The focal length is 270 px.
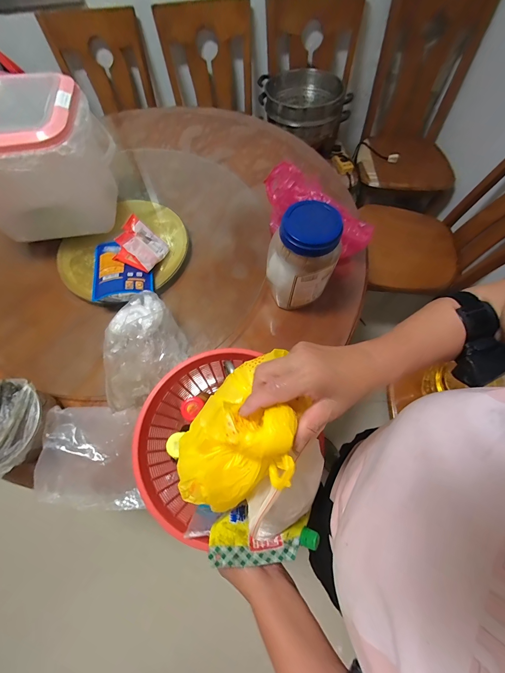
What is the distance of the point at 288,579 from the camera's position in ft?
1.13

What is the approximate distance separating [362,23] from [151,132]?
88.5 centimetres

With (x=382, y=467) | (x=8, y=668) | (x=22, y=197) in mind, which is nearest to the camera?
(x=382, y=467)

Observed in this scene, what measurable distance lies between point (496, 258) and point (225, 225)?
35.86 inches

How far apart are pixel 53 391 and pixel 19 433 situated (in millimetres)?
138

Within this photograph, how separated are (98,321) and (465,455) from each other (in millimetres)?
687

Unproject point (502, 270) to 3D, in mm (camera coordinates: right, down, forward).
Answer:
(859, -228, 943)

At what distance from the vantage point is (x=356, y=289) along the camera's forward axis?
2.223ft

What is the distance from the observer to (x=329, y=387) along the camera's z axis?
25.6 centimetres

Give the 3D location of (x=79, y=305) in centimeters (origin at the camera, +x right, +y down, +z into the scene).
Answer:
(-40.7, -7.3, 64.3)

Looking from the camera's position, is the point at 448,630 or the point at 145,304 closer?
the point at 448,630

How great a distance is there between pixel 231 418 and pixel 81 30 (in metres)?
1.61

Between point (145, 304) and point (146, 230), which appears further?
point (146, 230)

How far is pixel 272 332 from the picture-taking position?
63.9 centimetres

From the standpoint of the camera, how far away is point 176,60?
1.12 meters

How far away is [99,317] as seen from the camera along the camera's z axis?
64.3 centimetres

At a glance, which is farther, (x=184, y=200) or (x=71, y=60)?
(x=71, y=60)

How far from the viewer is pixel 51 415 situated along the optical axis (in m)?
0.51

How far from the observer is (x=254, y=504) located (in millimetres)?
302

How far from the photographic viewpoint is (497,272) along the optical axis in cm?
95.1

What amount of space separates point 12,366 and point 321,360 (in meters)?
0.70

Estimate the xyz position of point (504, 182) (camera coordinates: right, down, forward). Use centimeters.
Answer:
(92.7, -56.7, 100.9)

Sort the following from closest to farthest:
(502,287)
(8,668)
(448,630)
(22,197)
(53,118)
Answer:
(448,630) < (502,287) < (53,118) < (22,197) < (8,668)
